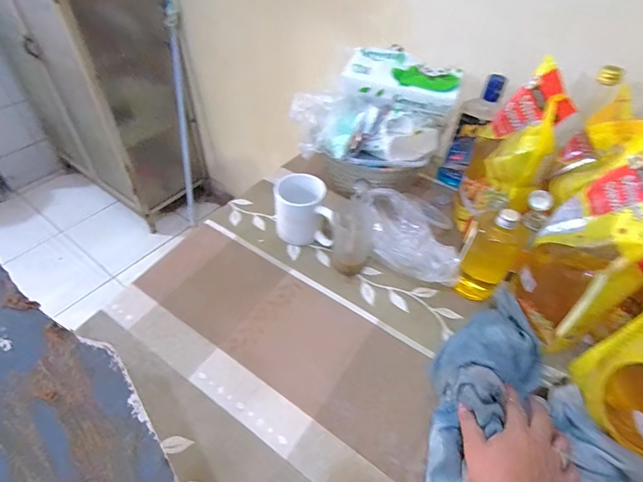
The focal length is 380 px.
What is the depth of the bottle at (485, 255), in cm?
56.0
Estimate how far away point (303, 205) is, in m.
0.596
